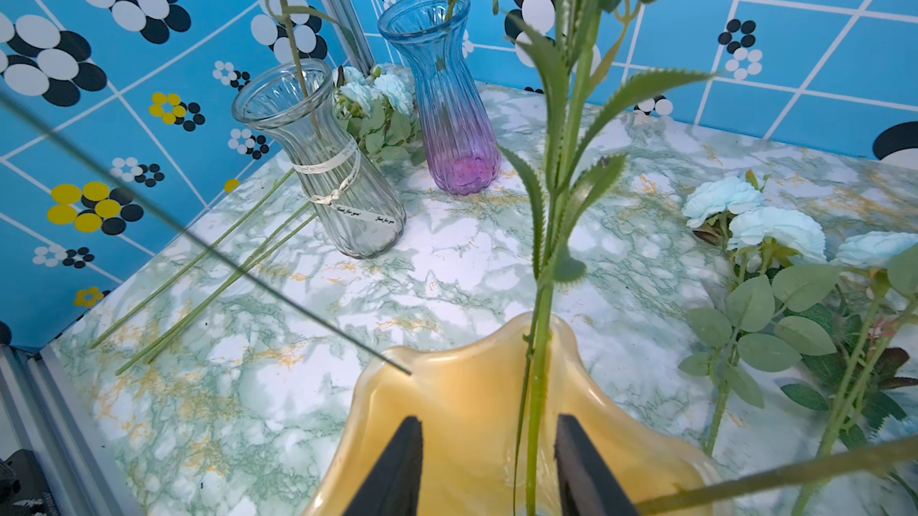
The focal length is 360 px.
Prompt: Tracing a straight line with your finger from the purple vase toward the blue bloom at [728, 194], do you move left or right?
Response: right

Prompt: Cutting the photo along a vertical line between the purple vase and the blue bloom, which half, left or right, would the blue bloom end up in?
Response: right

